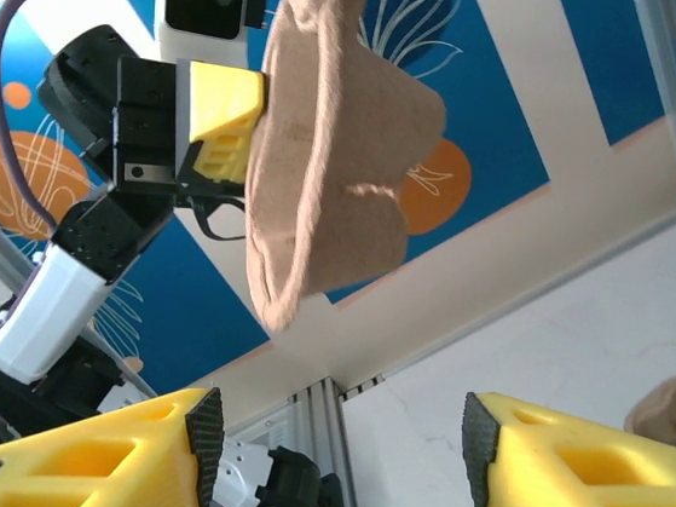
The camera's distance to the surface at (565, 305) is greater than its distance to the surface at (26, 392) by eleven inches.
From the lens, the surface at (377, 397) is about thirty inches away.
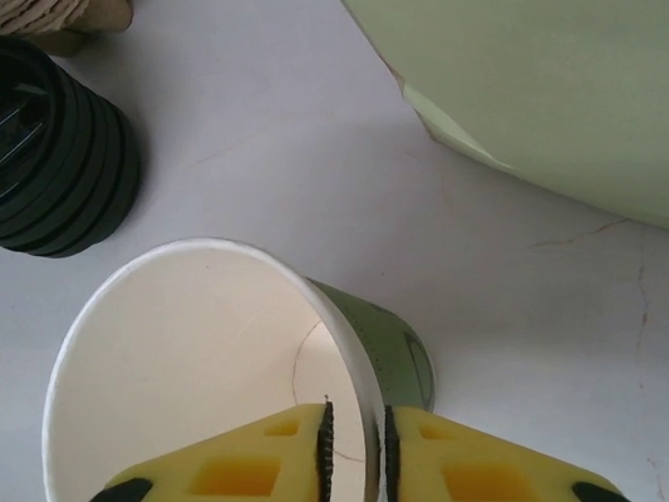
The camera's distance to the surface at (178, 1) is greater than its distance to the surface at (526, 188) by three inches.
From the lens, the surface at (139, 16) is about eleven inches away.
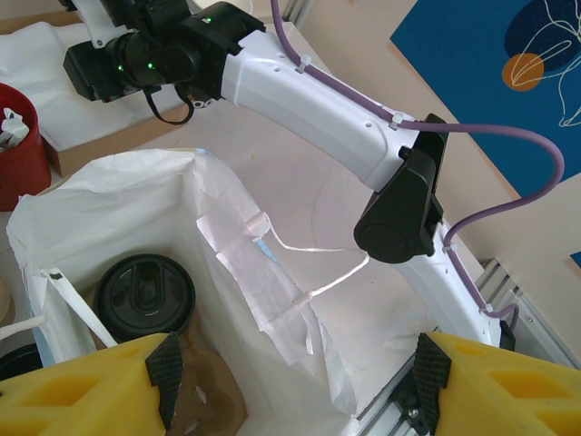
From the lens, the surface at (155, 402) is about three inches away.
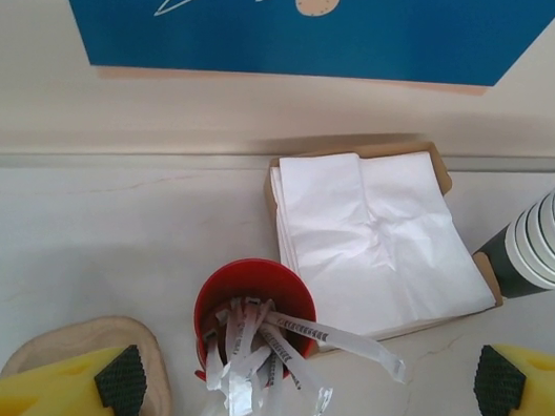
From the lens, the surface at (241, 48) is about fifteen inches away.
